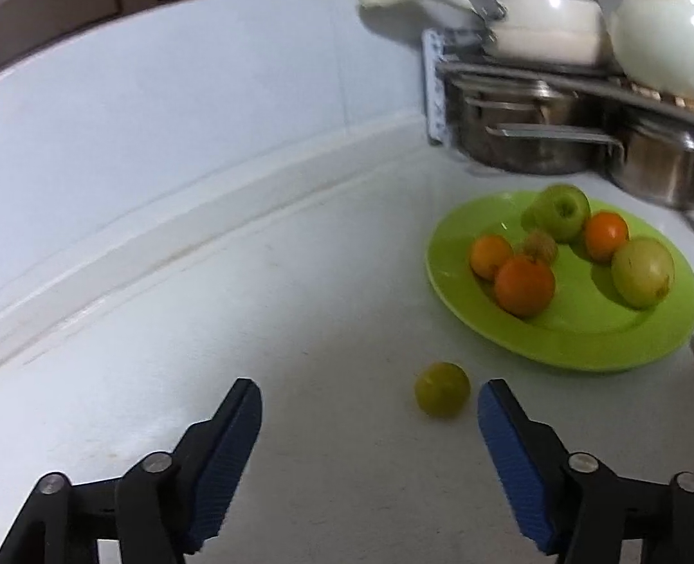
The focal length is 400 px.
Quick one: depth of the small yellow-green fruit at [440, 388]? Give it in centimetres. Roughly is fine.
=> Approximately 19 cm.
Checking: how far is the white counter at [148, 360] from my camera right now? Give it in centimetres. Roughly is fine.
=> Approximately 26 cm.
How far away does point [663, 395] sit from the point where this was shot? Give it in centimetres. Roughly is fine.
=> Approximately 17 cm.
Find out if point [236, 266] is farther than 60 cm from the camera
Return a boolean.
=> False
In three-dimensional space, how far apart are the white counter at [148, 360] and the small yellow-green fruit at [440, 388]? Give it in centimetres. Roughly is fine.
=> Approximately 21 cm.
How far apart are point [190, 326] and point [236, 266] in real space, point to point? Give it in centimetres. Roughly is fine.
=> Approximately 8 cm.
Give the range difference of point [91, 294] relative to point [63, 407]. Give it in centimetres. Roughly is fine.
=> Approximately 10 cm.
